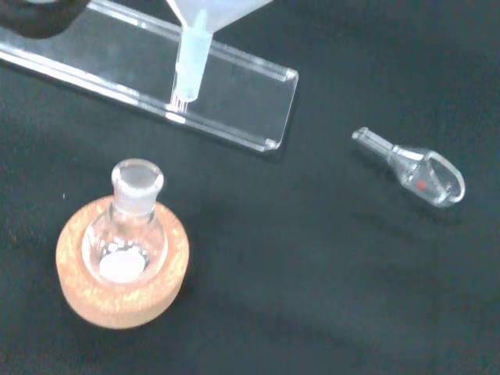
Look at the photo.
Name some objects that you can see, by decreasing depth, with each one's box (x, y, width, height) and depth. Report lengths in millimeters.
1. clear plastic tray: [0, 0, 298, 152], 419 mm
2. glass round-bottom flask: [82, 159, 86, 126], 280 mm
3. cork ring stand: [56, 196, 133, 133], 277 mm

